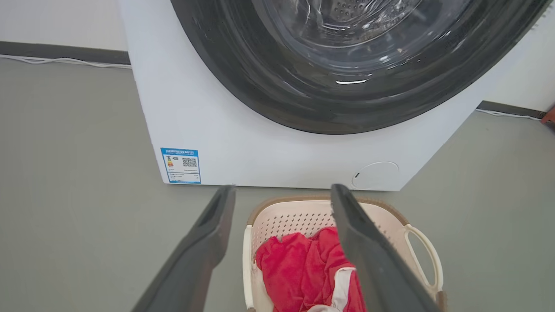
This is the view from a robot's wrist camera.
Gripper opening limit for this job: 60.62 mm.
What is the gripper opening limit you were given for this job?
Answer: 60.62 mm
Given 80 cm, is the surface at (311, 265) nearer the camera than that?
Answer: yep
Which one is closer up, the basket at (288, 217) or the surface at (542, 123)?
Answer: basket at (288, 217)
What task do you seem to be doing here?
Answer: Handling laundry at a washing machine.
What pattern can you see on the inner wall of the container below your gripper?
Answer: It has a pattern of small holes or dots.
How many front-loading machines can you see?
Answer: There is one front-loading machine.
